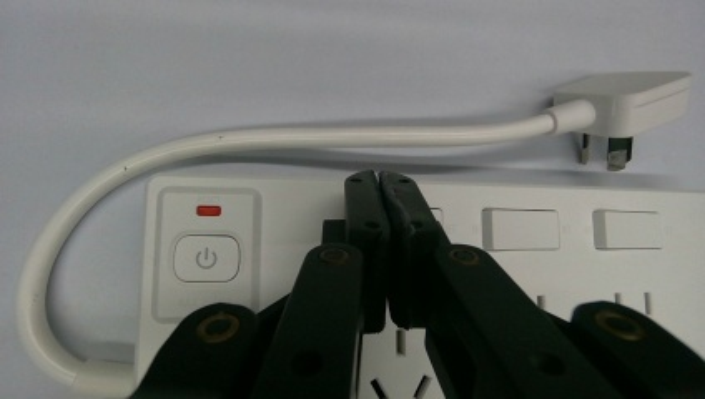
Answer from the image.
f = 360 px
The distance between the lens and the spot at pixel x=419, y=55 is 15.1 cm.
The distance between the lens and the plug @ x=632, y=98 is 12.5 cm.
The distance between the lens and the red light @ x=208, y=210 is 10.5 cm.
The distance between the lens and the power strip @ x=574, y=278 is 12.5 cm.
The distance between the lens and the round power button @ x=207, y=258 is 10.4 cm.
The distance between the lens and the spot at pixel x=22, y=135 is 12.2 cm.
